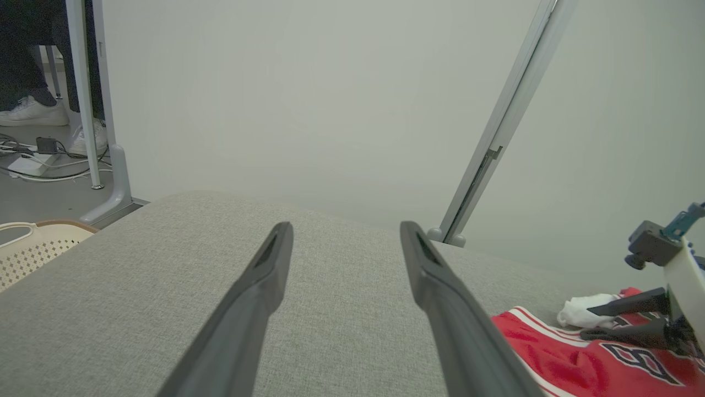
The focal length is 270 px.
Work out how far the spot at column 611, row 179 is from the camera's viewpoint.
Answer:
The spot at column 611, row 179 appears at a camera distance of 0.661 metres.
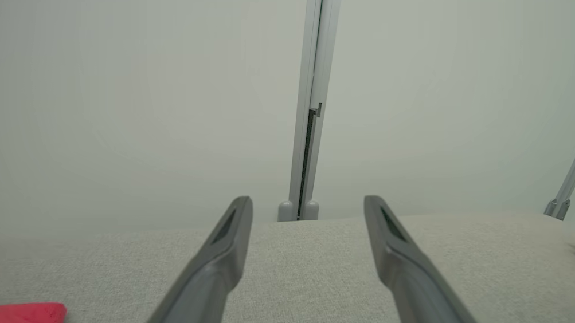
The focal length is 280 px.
Work out how far the spot at column 175, row 318 is from the camera's viewpoint.
Answer:
The spot at column 175, row 318 appears at a camera distance of 0.059 metres.
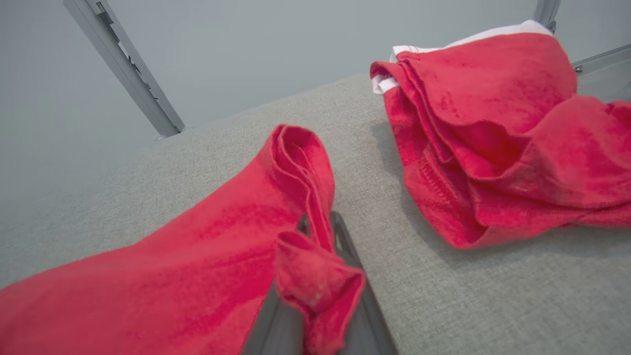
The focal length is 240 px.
Work out how far the spot at column 383, row 77 is from the camera's viewpoint.
Answer:
The spot at column 383, row 77 appears at a camera distance of 0.169 metres.
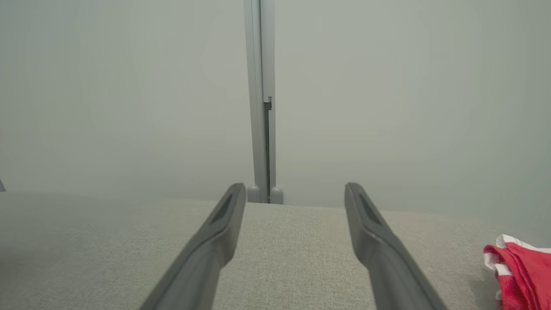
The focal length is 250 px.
Work out how far the spot at column 352, row 121 is from the camera's viewpoint.
Answer:
The spot at column 352, row 121 appears at a camera distance of 0.626 metres.
